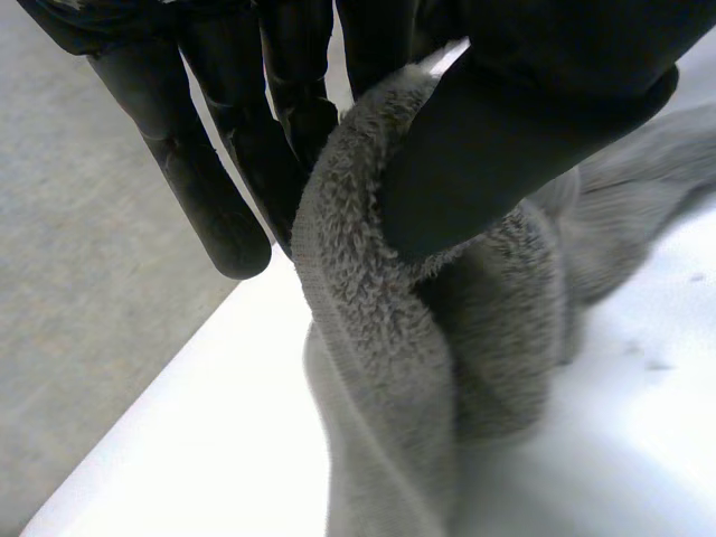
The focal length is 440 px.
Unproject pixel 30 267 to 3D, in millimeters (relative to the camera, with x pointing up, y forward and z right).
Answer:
(6, 632, -477)

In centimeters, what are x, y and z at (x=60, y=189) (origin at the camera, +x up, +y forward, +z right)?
(12.2, 64.3, -44.1)

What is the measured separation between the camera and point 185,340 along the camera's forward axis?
74.6 cm

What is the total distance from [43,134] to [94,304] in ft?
0.85

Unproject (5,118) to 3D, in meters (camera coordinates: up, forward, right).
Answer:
(0.214, 0.604, -0.491)

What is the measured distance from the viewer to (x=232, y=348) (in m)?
0.62

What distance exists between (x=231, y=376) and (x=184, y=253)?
270mm

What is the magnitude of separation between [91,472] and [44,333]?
214mm

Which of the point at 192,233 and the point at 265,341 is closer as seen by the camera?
the point at 265,341

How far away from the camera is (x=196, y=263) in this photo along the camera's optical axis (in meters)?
0.75

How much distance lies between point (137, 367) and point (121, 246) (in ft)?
0.65

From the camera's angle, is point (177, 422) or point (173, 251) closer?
point (177, 422)

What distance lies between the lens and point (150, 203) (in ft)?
2.32

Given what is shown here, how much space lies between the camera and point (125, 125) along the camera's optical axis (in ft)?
2.23

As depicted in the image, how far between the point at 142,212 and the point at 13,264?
0.613 feet

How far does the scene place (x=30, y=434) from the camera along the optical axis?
2.120ft

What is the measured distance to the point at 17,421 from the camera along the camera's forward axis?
63.7 centimetres

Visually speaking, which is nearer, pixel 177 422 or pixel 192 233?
pixel 177 422

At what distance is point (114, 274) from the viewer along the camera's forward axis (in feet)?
2.25

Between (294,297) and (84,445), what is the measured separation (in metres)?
0.42

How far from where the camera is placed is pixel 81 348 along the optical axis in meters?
0.67
